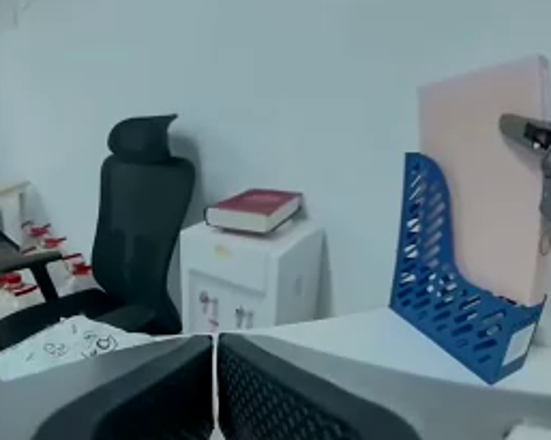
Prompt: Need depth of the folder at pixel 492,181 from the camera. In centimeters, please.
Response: 44.2 cm.

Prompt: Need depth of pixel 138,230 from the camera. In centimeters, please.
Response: 109.5 cm.

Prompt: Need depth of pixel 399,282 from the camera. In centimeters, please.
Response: 65.7 cm.

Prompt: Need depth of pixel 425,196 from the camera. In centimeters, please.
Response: 57.5 cm.

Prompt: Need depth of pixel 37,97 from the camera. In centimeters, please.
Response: 180.5 cm.

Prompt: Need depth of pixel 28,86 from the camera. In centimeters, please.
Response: 186.7 cm.

